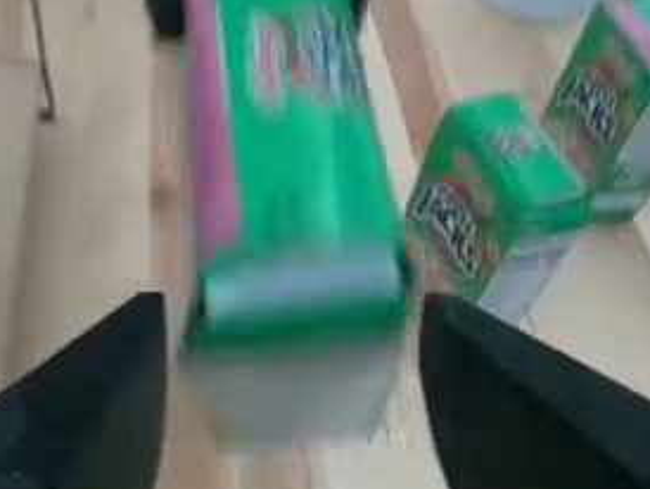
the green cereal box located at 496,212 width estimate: 8.3 centimetres.
